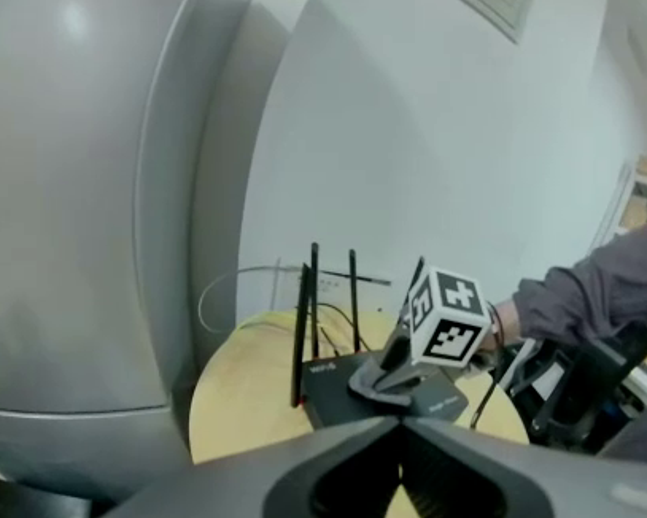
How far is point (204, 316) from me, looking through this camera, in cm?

Roughly 78.1 centimetres.

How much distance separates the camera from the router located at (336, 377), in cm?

Roughly 33.0 centimetres.

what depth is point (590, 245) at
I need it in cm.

Roughly 71.0 centimetres.

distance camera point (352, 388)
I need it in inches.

Roughly 12.1 inches.

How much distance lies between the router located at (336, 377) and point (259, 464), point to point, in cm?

Roughly 29.3 centimetres.

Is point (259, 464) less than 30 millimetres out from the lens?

No.

